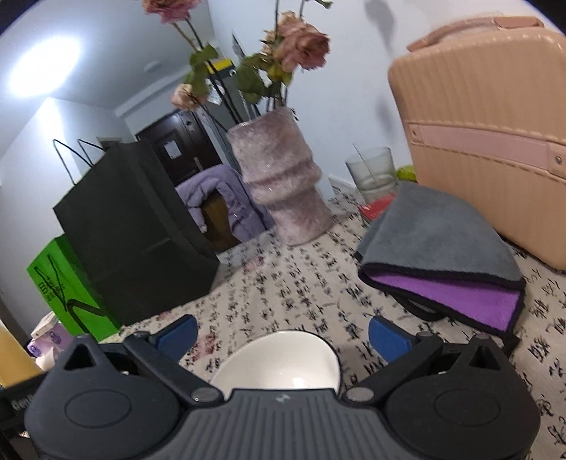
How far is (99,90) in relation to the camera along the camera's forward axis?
8.052ft

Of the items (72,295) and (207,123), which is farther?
(207,123)

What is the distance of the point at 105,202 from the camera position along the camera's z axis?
40.7 cm

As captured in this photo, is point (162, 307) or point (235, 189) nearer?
point (162, 307)

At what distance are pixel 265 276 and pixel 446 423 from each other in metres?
0.425

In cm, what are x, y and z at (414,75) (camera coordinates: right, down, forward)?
(16.9, -23.4, 25.2)

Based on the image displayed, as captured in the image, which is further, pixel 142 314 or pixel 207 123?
pixel 207 123

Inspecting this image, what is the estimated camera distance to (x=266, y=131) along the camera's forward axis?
401 mm

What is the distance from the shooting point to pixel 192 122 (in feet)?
13.586

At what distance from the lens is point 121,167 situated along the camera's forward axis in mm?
378

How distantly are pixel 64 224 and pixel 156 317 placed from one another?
30.2cm

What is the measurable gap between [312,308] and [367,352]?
0.361ft

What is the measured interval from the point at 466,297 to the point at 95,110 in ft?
15.045

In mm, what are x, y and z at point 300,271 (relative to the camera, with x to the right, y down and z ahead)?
(26, 26, 426)

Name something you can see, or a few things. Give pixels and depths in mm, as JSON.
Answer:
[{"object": "table", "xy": [301, 283], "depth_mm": 395}, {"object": "white bowl", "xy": [279, 361], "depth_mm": 231}]

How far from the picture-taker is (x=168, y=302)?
50.2cm

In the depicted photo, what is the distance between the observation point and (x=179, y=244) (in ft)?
1.505

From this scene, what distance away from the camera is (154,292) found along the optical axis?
49.0 centimetres
